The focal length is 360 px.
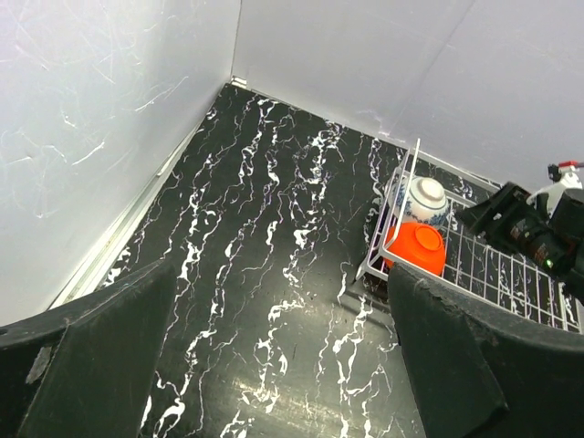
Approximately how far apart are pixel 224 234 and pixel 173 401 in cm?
25.9

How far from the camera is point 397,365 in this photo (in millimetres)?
542

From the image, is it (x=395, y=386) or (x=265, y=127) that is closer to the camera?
(x=395, y=386)

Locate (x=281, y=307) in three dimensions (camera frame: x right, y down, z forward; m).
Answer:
(-0.006, 0.133, 0.549)

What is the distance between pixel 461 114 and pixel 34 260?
0.819m

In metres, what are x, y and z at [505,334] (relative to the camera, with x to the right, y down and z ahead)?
(0.047, 0.024, 0.076)

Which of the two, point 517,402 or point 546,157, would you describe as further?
point 546,157

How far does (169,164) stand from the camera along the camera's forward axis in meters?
0.651

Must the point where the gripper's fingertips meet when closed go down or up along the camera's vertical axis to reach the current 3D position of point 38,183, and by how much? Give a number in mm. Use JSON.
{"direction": "up", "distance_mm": 60}

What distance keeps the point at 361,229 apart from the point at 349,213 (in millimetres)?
41

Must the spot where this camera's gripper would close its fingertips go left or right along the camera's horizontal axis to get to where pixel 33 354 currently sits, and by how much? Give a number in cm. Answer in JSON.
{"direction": "left", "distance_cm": 4.7}

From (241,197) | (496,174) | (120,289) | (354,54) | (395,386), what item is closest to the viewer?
(120,289)

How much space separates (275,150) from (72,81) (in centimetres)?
42.0

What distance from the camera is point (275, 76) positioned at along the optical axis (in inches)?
32.26

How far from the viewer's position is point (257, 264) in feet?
1.905

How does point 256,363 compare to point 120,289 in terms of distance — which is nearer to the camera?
point 120,289

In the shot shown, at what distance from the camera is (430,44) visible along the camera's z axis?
69.0 centimetres

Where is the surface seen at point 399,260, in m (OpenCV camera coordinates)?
(0.168, 0.057, 0.527)

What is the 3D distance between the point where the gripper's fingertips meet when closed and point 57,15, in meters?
0.336

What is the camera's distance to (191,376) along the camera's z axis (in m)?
0.464

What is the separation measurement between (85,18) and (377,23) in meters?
0.536

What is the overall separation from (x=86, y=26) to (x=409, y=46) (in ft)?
1.913

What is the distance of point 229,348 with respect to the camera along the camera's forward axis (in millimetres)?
497

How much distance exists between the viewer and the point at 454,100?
2.485 feet

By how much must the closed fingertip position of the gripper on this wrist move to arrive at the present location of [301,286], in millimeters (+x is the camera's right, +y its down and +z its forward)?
(28, 85, 430)

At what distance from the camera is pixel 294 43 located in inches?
29.67

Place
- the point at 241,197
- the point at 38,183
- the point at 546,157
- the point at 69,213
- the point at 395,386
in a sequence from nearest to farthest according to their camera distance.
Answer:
the point at 38,183 → the point at 69,213 → the point at 395,386 → the point at 241,197 → the point at 546,157
